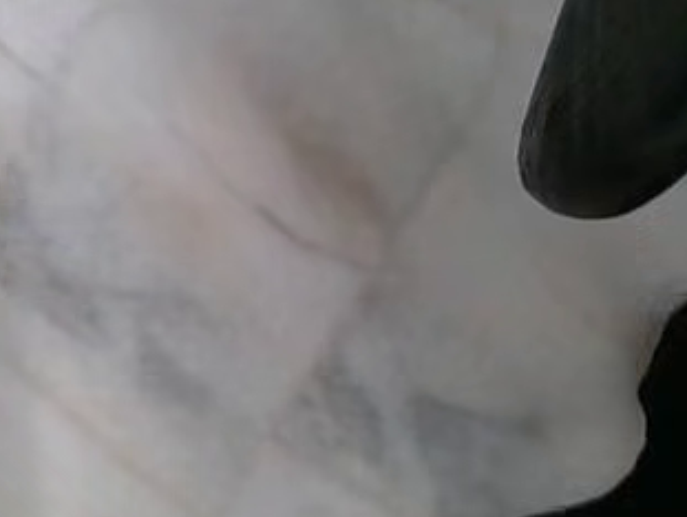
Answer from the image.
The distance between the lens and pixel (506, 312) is 70.0 cm.
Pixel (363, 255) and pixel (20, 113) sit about 27.3 cm from each other.
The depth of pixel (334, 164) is 66.3 cm.
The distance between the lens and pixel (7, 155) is 62.6 cm.
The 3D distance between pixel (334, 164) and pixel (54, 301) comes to 23.3 cm.
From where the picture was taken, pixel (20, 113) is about 62.3 cm away.
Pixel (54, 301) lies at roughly 64.7 cm from the camera.
